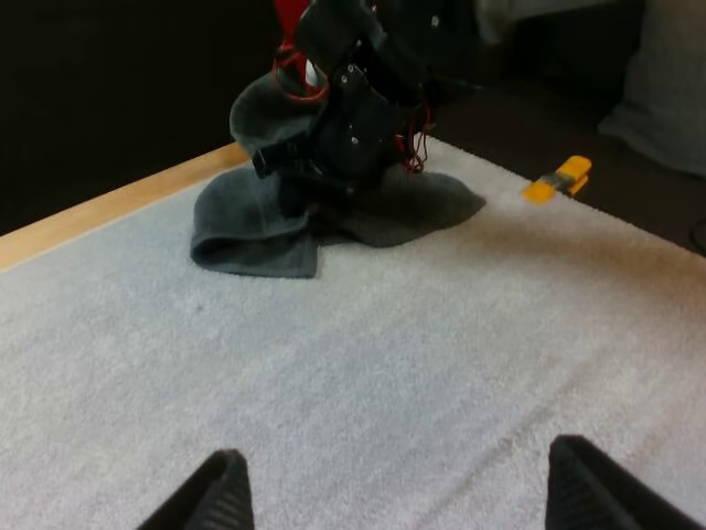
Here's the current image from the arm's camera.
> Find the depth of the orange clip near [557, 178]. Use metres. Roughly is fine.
0.72 metres
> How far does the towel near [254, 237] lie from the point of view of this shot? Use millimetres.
601 millimetres
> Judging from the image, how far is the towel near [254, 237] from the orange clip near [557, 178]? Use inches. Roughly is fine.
13 inches
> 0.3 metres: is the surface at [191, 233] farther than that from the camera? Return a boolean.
true
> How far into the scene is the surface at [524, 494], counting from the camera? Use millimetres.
415 millimetres
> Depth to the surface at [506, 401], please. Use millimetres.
471 millimetres
